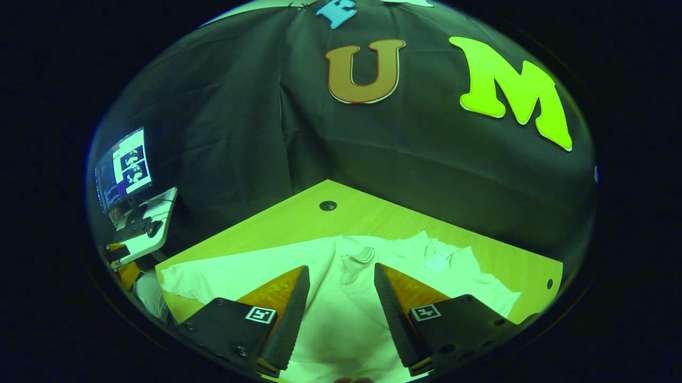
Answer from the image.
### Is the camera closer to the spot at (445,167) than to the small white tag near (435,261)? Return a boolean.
false

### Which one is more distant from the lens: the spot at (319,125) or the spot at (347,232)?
the spot at (319,125)

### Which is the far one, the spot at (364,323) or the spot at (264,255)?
the spot at (264,255)

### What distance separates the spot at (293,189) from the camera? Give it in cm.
94.8 centimeters

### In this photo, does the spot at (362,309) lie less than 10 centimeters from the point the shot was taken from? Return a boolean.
false

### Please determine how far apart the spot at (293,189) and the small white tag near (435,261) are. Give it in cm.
82.3 centimeters

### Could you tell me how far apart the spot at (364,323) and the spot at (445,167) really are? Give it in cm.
45.5 centimeters

